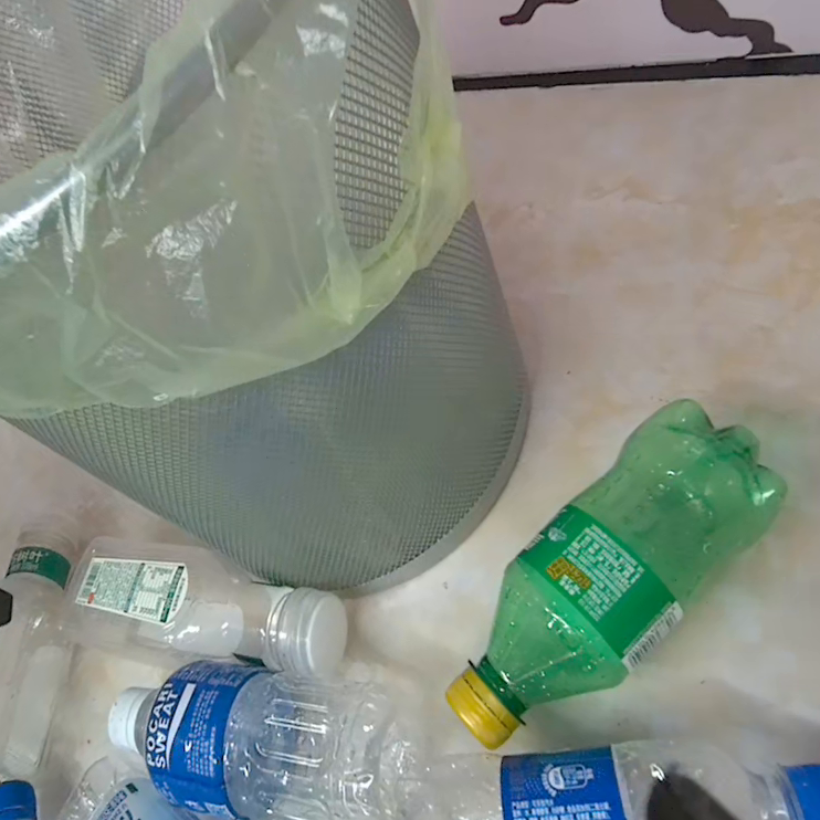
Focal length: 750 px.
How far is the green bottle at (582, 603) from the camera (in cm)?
29.3
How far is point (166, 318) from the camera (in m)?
0.199
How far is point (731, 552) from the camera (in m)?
0.306
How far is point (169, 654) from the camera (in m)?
0.394
